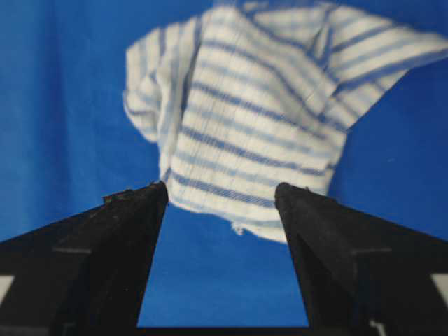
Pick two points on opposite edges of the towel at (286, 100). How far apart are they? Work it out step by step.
Real size: about 13.5 cm
Edge pixels: (192, 17), (342, 149)
Size in pixels = sqrt((342 - 192)^2 + (149 - 17)^2) = 200 px
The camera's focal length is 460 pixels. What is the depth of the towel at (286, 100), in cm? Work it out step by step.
Depth = focal length * real size / size in pixels = 460 * 13.5 / 200 = 31.1 cm
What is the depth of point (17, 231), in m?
0.30
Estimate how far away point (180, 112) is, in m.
0.28
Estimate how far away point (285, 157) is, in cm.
28.8
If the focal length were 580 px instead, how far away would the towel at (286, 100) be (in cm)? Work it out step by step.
Depth = focal length * real size / size in pixels = 580 * 13.5 / 200 = 39.1 cm
